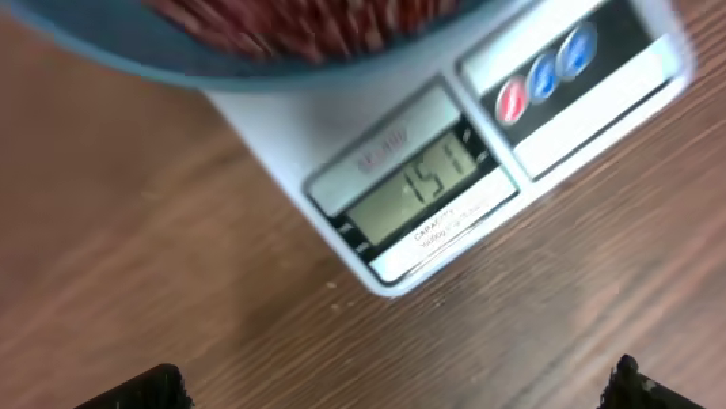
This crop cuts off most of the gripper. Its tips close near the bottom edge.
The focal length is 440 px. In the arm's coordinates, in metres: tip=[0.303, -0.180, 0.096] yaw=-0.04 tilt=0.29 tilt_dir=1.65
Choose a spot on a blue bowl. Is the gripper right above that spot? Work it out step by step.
Blue bowl: pixel (98, 21)
Going straight down, the gripper lands at: (409, 280)
Gap right in the image ≈ -0.070 m
Gap up in the image ≈ 0.080 m
Image right, in the arm's axes = (cos(yaw), sin(yaw)) = (cos(-0.04), sin(-0.04)) = (0.999, -0.040)
Image up, in the arm's axes = (-sin(yaw), cos(yaw)) = (0.040, 0.999)
Move = gap right × image right + gap up × image up = -0.070 × (0.999, -0.040) + 0.080 × (0.040, 0.999) = (-0.067, 0.083) m
Target = tip + move = (0.303, -0.180) + (-0.067, 0.083) = (0.236, -0.097) m
Distance to move = √((-0.067)² + 0.083²) = 0.107 m
Lined up (within 0.02 m)? 0.107 ≥ 0.02, so no
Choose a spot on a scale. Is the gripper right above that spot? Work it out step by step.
Scale: pixel (409, 156)
Going straight down, the gripper lands at: (409, 280)
Gap right in the image ≈ 0.000 m
Gap up in the image ≈ 0.050 m
Image right, in the arm's axes = (cos(yaw), sin(yaw)) = (cos(-0.04), sin(-0.04)) = (0.999, -0.040)
Image up, in the arm's axes = (-sin(yaw), cos(yaw)) = (0.040, 0.999)
Move = gap right × image right + gap up × image up = 0.000 × (0.999, -0.040) + 0.050 × (0.040, 0.999) = (0.002, 0.050) m
Target = tip + move = (0.303, -0.180) + (0.002, 0.050) = (0.305, -0.130) m
Distance to move = √(0.002² + 0.050²) = 0.050 m
Lined up (within 0.02 m)? 0.050 ≥ 0.02, so no
